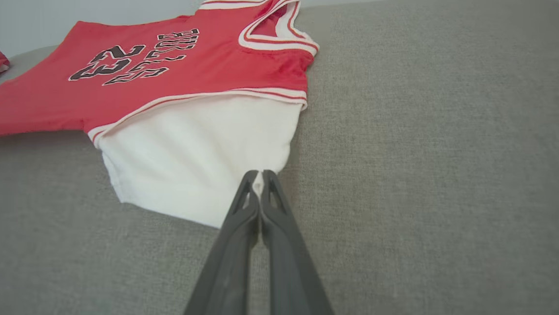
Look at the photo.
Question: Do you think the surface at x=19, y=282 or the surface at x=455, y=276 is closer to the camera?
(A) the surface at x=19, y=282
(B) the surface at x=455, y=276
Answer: (B) the surface at x=455, y=276

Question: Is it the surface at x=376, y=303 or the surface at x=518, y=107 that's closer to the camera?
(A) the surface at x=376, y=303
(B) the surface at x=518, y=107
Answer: (A) the surface at x=376, y=303

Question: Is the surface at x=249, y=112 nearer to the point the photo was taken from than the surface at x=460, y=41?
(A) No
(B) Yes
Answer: (B) Yes

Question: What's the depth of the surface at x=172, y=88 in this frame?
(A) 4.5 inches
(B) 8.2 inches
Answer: (B) 8.2 inches

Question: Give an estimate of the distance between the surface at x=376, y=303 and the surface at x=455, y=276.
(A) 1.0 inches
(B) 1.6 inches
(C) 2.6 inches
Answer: (B) 1.6 inches

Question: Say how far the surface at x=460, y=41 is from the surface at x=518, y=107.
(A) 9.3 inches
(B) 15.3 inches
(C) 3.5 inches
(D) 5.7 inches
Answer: (C) 3.5 inches

